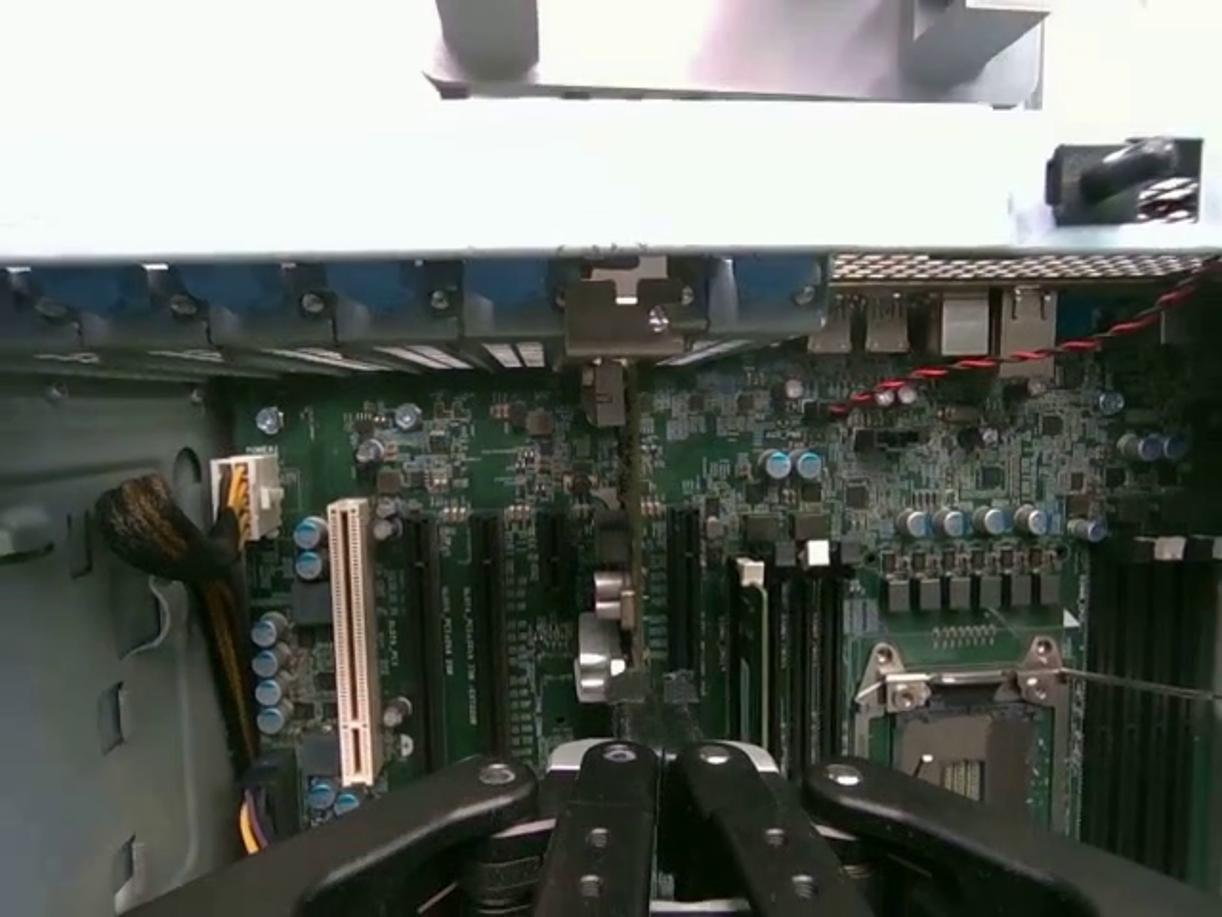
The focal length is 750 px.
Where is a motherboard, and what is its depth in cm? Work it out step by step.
Position in the image: (783, 553)
Edge pixels: (247, 562), (1091, 562)
Size in the image = 1091 - 247 = 844 px
Physical size ≈ 27.5 cm
Depth = focal length × physical size / size in the image = 750 × 27.5 / 844 = 24.4 cm
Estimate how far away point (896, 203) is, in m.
0.086
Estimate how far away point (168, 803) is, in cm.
19.7
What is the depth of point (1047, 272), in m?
0.198
